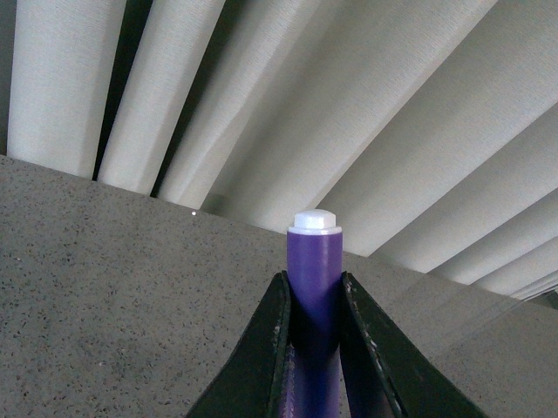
| sensor-to-pixel (125, 247) distance | 30.7 cm |
| nearer item, pixel (100, 269) vs the purple pen at (314, 287) | The purple pen at (314, 287) |
| pixel (130, 238) camera depth | 31.5 cm |
| pixel (214, 330) distance from lens | 29.6 cm |
| lens-to-pixel (404, 318) distance | 45.5 cm |
